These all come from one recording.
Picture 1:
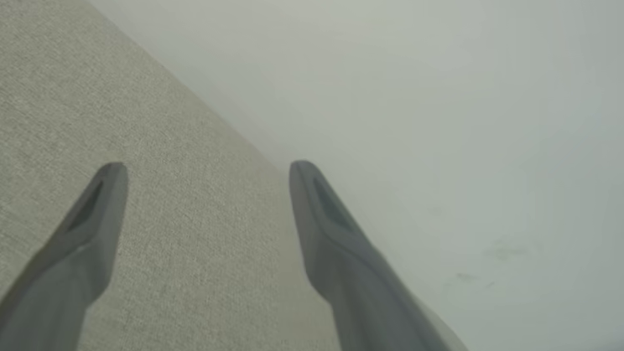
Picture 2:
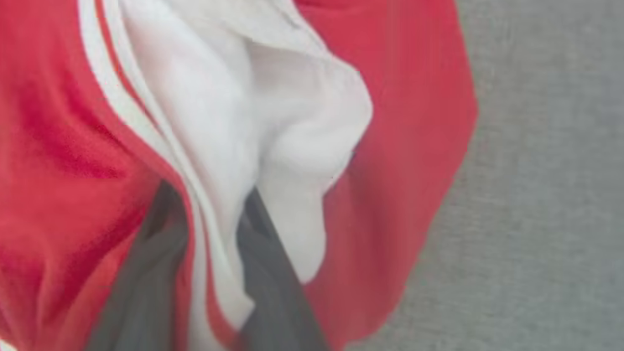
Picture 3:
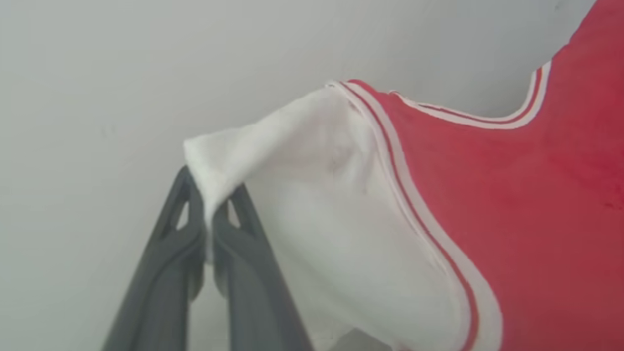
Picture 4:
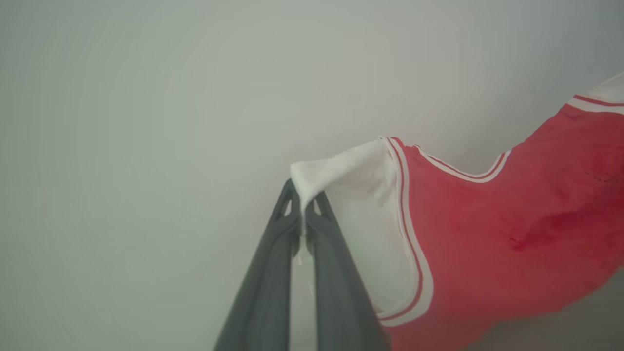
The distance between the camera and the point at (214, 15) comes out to 9.6 inches.
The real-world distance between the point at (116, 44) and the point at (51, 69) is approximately 2.7 inches.
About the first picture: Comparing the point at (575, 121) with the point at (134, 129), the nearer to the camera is the point at (134, 129).
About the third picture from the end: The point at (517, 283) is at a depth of 7.0 inches.
